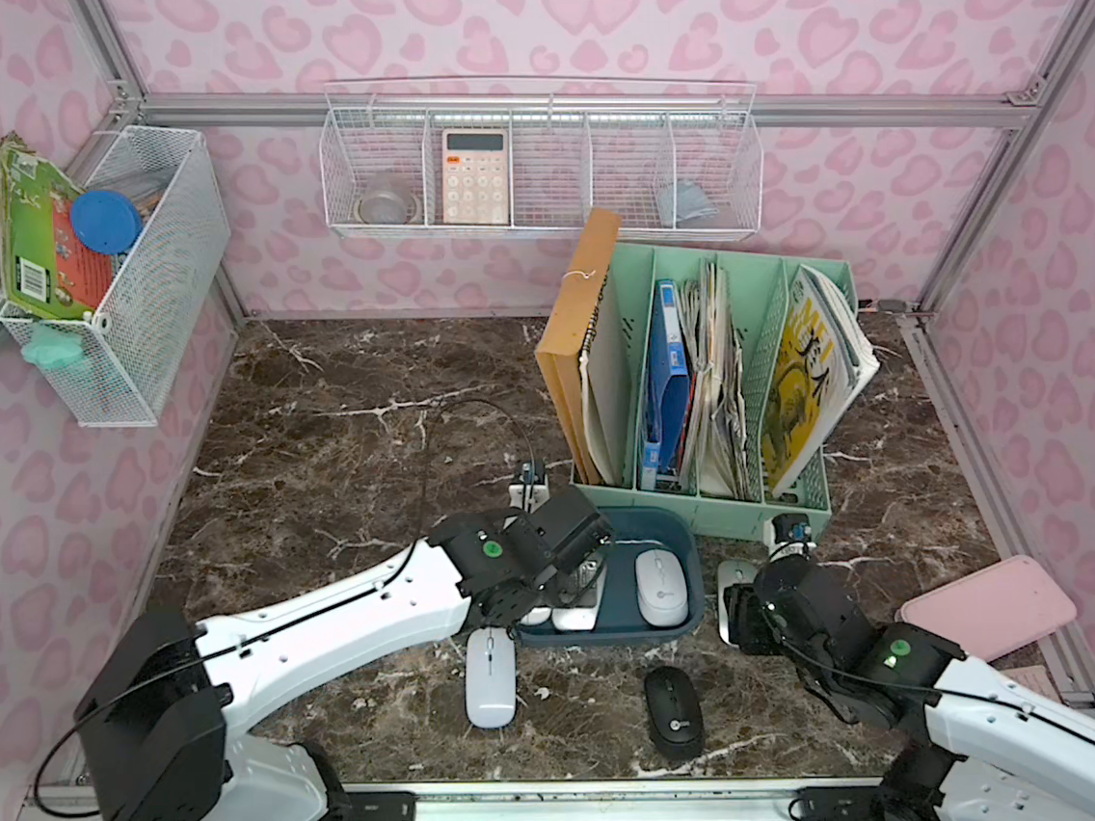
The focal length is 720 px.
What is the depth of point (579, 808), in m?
0.771
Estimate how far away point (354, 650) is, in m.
0.479
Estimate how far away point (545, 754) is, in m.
0.801
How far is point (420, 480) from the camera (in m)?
1.026
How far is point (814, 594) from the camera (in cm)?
62.3
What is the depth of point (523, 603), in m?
0.580
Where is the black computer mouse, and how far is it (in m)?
(675, 719), 0.794 m
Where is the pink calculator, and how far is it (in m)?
(475, 175), 0.959 m
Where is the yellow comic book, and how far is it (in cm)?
(826, 357), 85.5 cm
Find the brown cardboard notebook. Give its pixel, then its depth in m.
(559, 361), 0.743 m
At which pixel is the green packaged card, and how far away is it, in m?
(47, 269), 0.705 m
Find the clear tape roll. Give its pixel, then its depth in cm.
(377, 207), 98.6 cm
